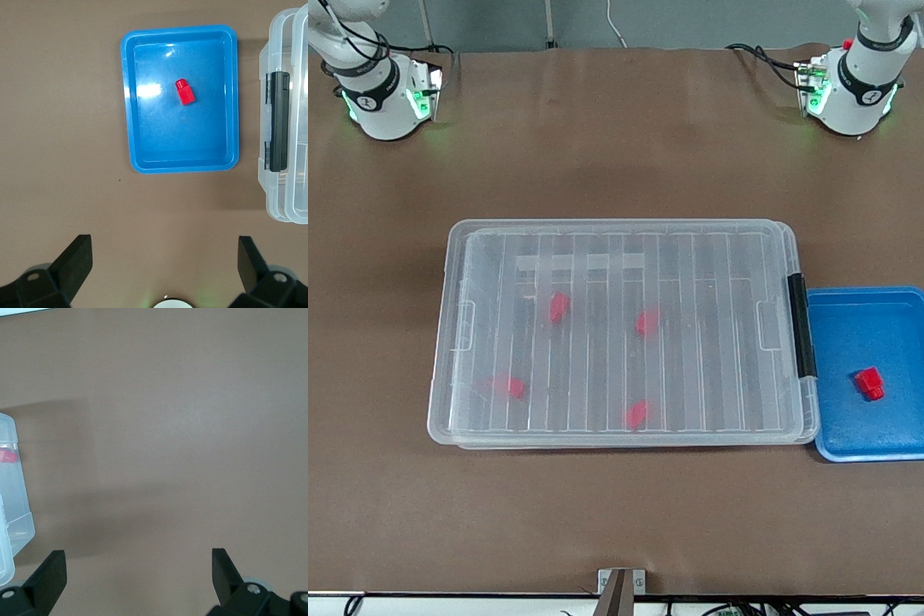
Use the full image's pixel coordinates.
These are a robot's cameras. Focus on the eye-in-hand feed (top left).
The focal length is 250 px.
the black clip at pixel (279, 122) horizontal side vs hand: right
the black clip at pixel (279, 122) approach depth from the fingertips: 28.7cm
